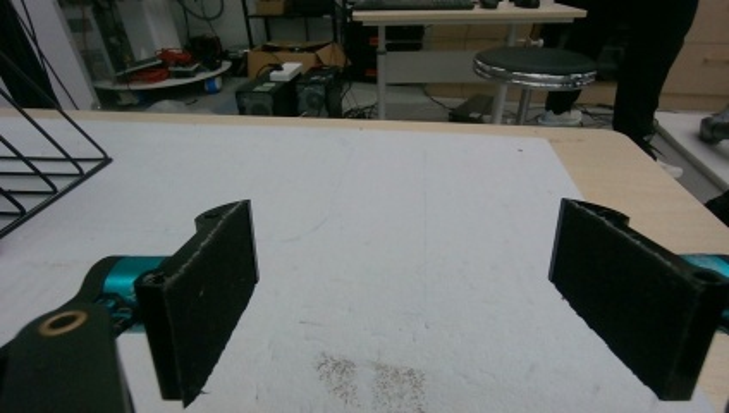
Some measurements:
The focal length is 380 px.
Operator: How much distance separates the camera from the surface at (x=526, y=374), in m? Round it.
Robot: 0.17 metres
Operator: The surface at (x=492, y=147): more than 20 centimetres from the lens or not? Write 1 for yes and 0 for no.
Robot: 1
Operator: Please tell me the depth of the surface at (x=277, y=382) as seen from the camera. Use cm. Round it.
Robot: 17 centimetres
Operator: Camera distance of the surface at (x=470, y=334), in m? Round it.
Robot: 0.19 metres
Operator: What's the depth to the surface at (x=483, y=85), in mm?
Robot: 2408 millimetres
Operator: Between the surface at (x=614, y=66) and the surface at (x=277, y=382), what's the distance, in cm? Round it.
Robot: 273 centimetres
